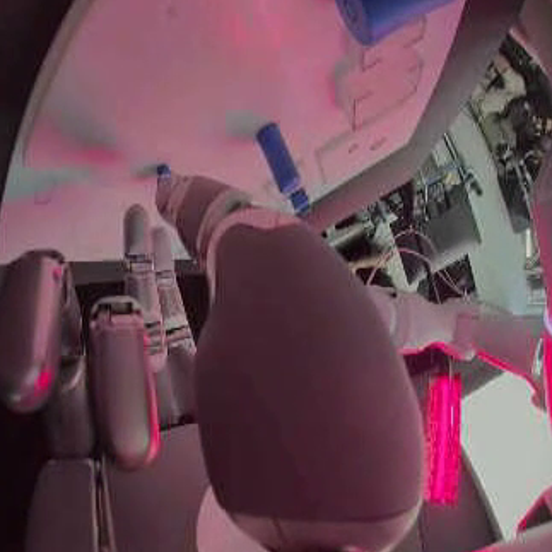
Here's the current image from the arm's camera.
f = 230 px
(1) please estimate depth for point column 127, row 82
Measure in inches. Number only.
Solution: 2.9
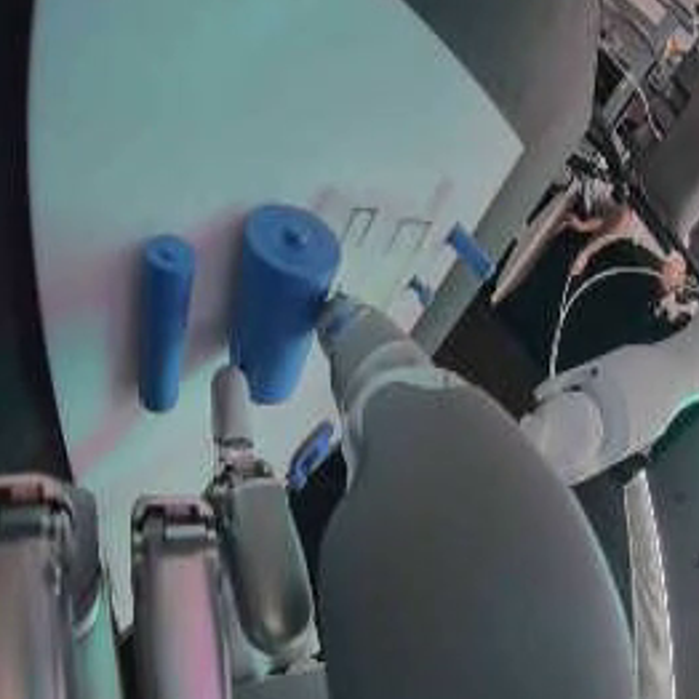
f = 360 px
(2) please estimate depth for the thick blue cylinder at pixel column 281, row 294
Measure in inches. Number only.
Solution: 4.7
